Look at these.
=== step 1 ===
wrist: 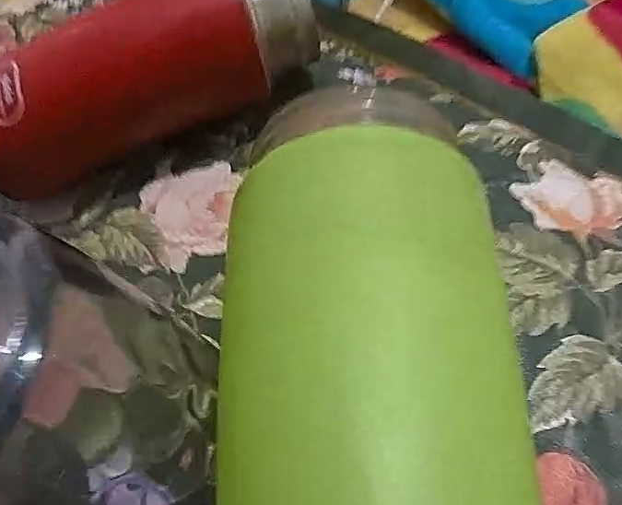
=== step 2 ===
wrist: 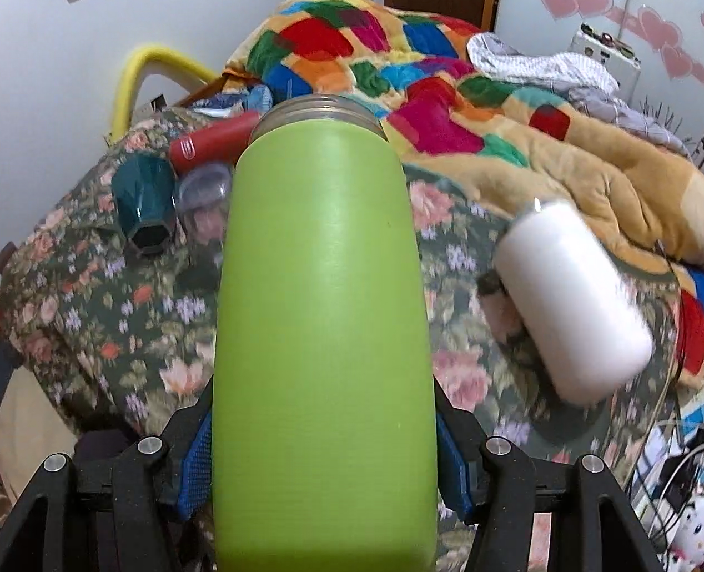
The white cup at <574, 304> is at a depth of 187 mm.
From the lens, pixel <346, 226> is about 94 mm away.
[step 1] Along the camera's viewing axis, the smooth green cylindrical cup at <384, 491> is 74 mm out.
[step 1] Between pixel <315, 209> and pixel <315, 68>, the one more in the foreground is pixel <315, 209>.
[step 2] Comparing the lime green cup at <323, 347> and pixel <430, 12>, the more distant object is pixel <430, 12>.
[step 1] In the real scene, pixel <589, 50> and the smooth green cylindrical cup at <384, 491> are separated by 343 mm, point to point.
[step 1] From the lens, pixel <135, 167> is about 215 mm away.
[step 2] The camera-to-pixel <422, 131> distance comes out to 512 mm.
